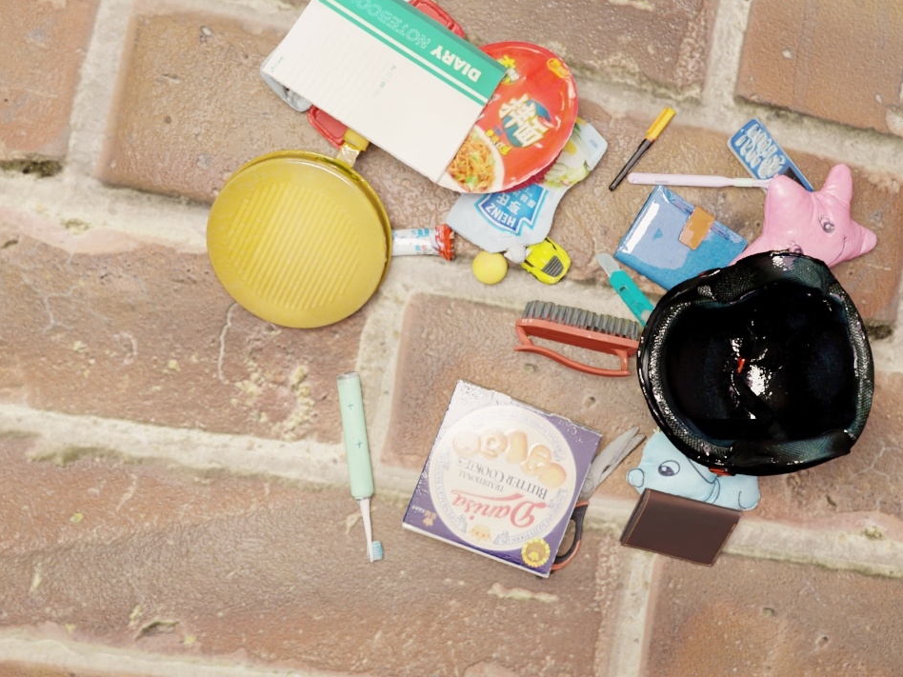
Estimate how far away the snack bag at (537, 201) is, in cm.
101.1
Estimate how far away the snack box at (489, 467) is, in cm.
101.7
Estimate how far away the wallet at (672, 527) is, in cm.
105.2
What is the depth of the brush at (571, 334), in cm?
102.5
